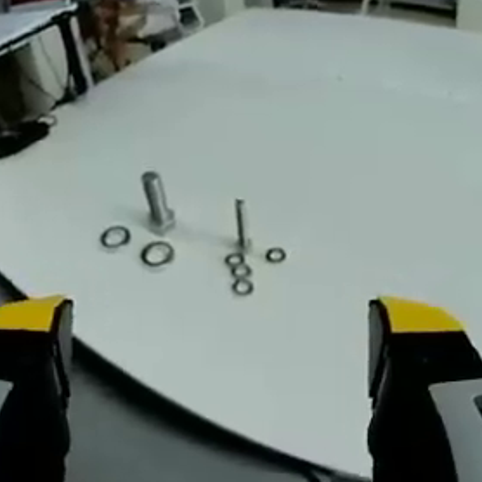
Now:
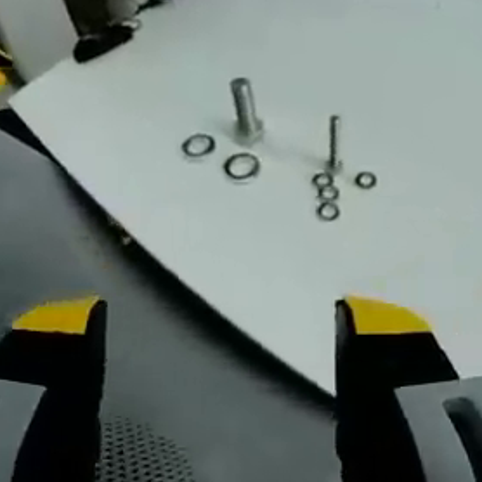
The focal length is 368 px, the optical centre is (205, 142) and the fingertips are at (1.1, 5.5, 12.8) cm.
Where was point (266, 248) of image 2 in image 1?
[185, 327]
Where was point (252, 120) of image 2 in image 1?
[163, 210]
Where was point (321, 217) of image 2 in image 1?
[236, 292]
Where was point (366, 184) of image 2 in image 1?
[277, 259]
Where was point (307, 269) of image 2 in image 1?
[227, 342]
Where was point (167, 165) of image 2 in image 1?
[86, 256]
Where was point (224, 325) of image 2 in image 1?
[153, 397]
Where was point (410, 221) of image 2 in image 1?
[321, 287]
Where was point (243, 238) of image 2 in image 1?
[163, 320]
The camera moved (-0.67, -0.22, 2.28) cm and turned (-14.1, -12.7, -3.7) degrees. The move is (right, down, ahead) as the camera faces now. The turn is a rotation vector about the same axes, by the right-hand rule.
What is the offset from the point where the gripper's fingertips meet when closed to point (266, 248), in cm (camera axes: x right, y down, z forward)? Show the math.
Match in image 1: (185, 327)
Lens distortion: too large to triangulate
Estimated depth: about 28.3 cm
Right of the camera: about 4.8 cm
Down from the camera: about 8.5 cm
Offset = (right, down, depth) - fingertips = (4.8, 8.5, 28.3) - (1.1, 5.5, 12.8) = (3.7, 3.0, 15.5) cm
If I closed now, would that point be between the fingertips? no
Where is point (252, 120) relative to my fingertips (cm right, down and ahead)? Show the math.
Match in image 1: (163, 210)
Lens distortion: small
With the camera's turn undone = (163, 210) rotated by (14.1, 12.7, 3.7) degrees = (244, 118)
Parallax in x = 244 - 252 = -8 px, too small to triangulate
Estimated depth: about 35.9 cm
Right of the camera = (x - centre x) * depth / focal length = (252 - 205) * 35.9 / 368 = 4.6 cm
Down from the camera = (y - centre y) * depth / focal length = (120 - 142) * 35.9 / 368 = -2.1 cm
Offset = (right, down, depth) - fingertips = (4.6, -2.1, 35.9) - (1.1, 5.5, 12.8) = (3.5, -7.6, 23.1) cm
If I closed now, would that point be between the fingertips? no
